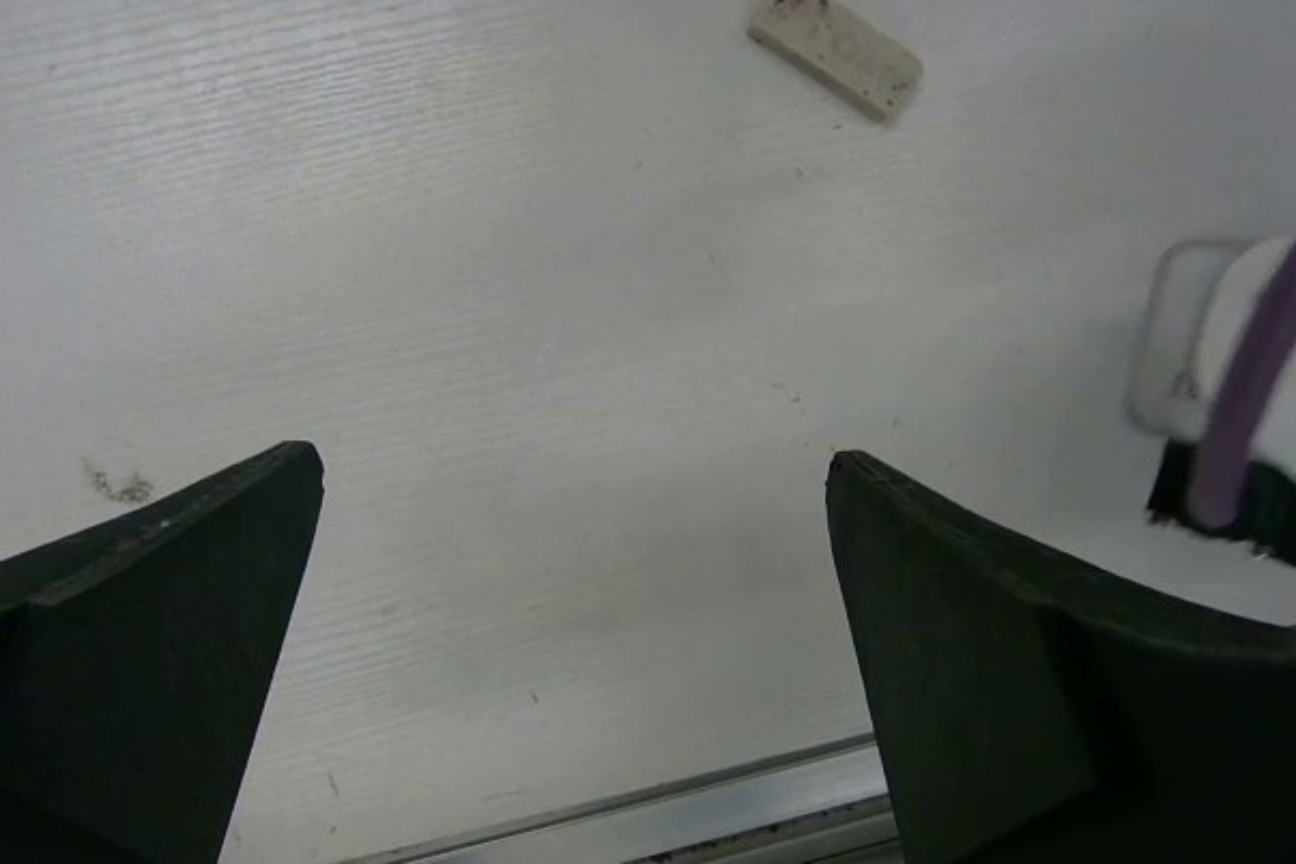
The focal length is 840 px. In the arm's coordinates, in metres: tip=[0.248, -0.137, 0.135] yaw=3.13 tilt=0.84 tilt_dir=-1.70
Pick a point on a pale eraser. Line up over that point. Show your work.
Pale eraser: at (802, 22)
Going straight down, the gripper lands at: (536, 402)
Offset right in the image ≈ 0.081 m
Offset up in the image ≈ 0.119 m
Image right, in the arm's axes = (cos(yaw), sin(yaw)) = (cos(3.13), sin(3.13)) = (-1.000, 0.012)
Image up, in the arm's axes = (-sin(yaw), cos(yaw)) = (-0.012, -1.000)
Move = offset right · image right + offset up · image up = 0.081 · (-1.000, 0.012) + 0.119 · (-0.012, -1.000) = (-0.082, -0.118) m
Target = tip + move = (0.248, -0.137) + (-0.082, -0.118) = (0.166, -0.255) m
Length of the move = √((-0.082)² + (-0.118)²) = 0.144 m
Already lined up (within 0.02 m)? 0.144 ≥ 0.02, so no
